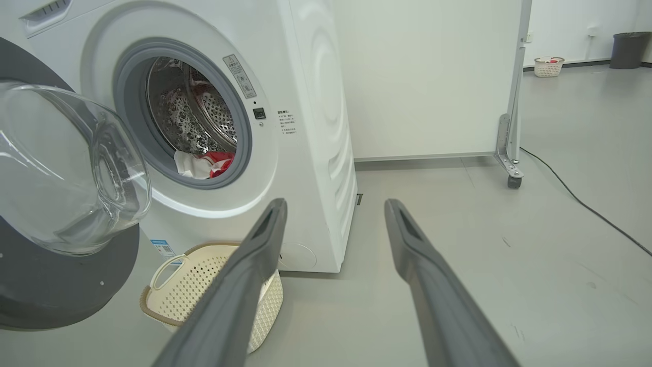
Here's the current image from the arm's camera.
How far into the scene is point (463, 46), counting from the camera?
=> 851 mm
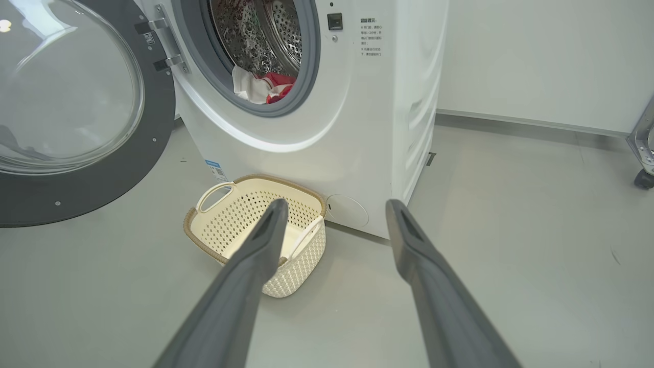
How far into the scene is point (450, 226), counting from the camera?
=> 657 mm
